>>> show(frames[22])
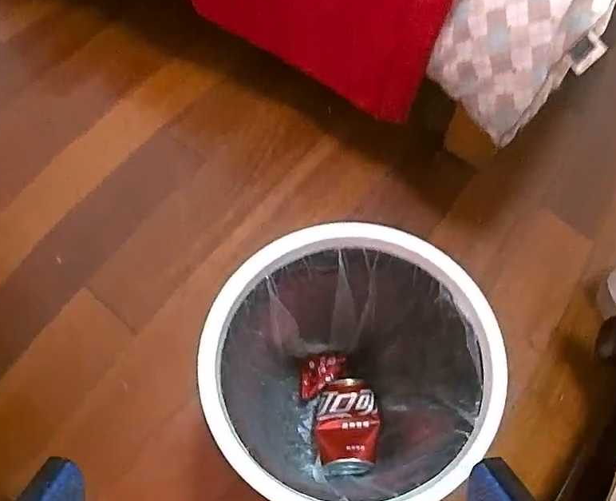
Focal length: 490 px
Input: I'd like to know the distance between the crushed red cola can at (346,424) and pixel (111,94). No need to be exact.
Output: 28 in
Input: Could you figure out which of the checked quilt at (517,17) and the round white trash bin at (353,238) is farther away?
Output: the checked quilt
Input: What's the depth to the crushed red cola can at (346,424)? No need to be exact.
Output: 21 in
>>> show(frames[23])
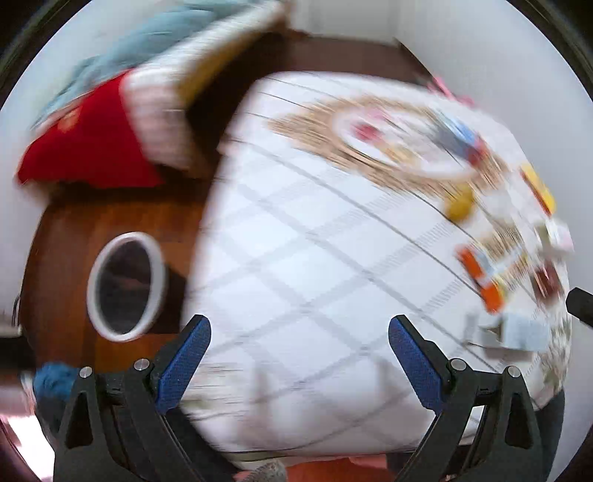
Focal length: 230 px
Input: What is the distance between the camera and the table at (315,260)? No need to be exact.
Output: 8 in
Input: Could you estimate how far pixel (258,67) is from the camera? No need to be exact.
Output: 45 in
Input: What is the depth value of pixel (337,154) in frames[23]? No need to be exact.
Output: 10 in
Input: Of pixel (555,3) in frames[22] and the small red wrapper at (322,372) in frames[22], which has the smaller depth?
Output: pixel (555,3) in frames[22]
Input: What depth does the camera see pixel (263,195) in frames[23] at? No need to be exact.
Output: 9 in
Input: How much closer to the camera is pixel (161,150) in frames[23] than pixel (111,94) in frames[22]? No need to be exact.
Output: 12 in
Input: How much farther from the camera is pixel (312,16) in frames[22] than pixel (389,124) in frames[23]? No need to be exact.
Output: 15 in
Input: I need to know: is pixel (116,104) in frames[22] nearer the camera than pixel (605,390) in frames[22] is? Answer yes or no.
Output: no
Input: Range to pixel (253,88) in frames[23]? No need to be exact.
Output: 40 in
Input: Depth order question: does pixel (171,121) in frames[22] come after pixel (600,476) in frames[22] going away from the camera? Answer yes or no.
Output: yes
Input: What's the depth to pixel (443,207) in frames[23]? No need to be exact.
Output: 9 in
